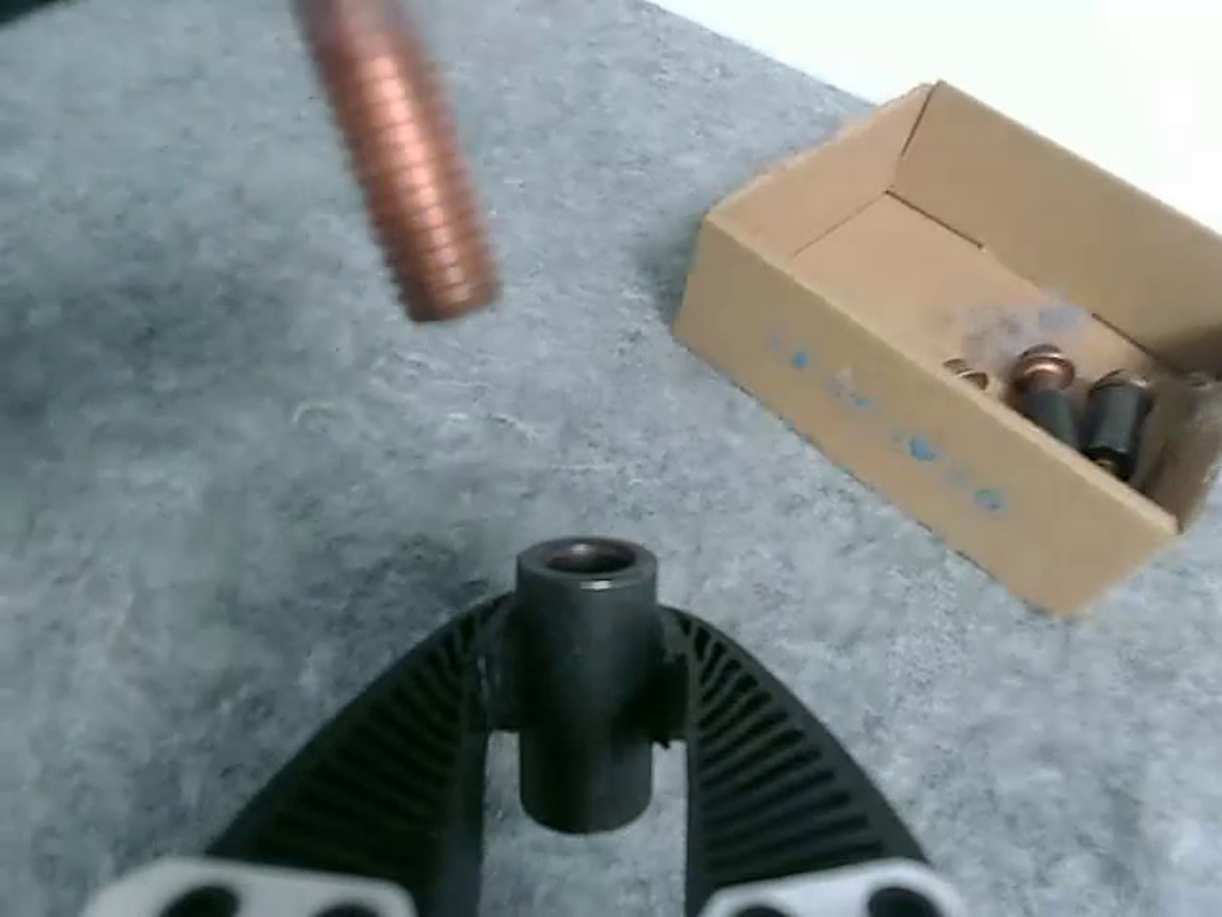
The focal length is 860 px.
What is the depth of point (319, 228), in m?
0.294
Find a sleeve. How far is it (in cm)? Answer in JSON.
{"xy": [583, 677], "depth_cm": 11.2}
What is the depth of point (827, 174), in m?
0.311
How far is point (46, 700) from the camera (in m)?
0.187
